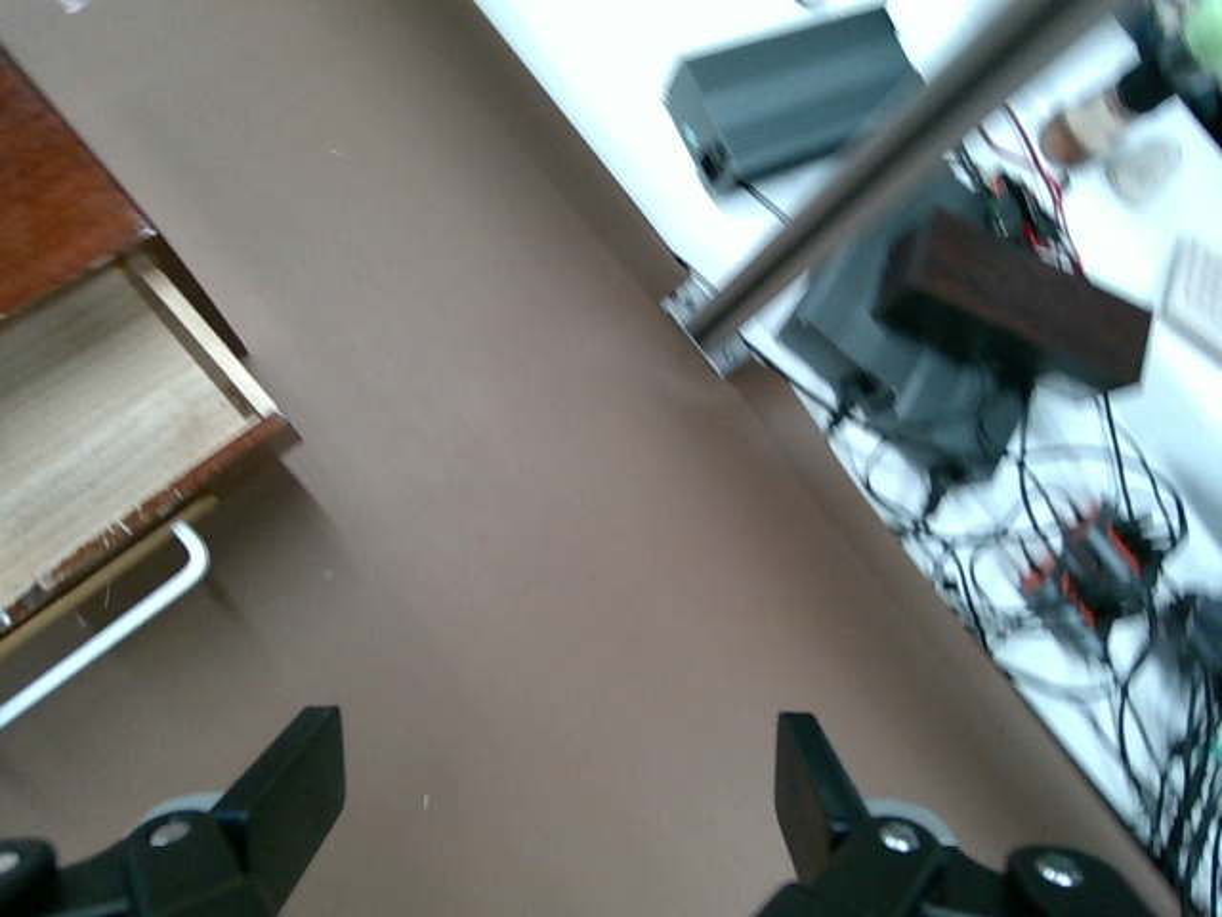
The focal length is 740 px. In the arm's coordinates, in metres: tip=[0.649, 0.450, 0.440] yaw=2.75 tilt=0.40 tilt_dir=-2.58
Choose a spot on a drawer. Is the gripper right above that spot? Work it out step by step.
Drawer: pixel (96, 440)
Going straight down, the gripper lands at: (464, 651)
Offset right in the image ~ -0.226 m
Offset up in the image ~ 0.132 m
Image right, in the arm's axes = (cos(yaw), sin(yaw)) = (cos(2.75), sin(2.75)) = (-0.924, 0.382)
Image up, in the arm's axes = (-sin(yaw), cos(yaw)) = (-0.382, -0.924)
Move = offset right * image right + offset up * image up = -0.226 * (-0.924, 0.382) + 0.132 * (-0.382, -0.924) = (0.158, -0.208) m
Target = tip + move = (0.649, 0.450) + (0.158, -0.208) = (0.807, 0.242) m
Length of the move = sqrt(0.158**2 + (-0.208)**2) = 0.261 m
Lined up (within 0.02 m)? 0.261 >= 0.02, so no
